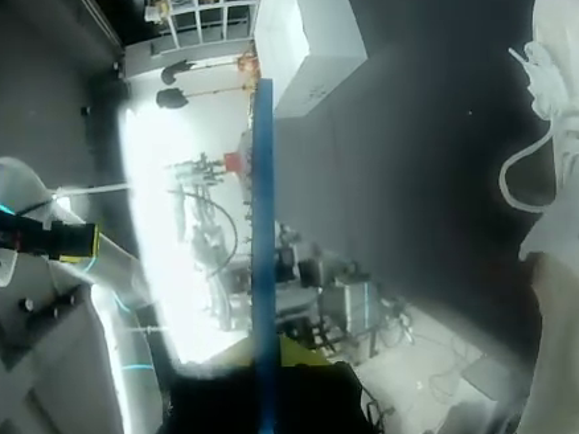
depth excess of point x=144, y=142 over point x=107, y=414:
1.67 m
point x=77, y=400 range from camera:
2.04 m
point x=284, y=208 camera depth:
1.25 m
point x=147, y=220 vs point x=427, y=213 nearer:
point x=427, y=213
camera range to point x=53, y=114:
2.42 m
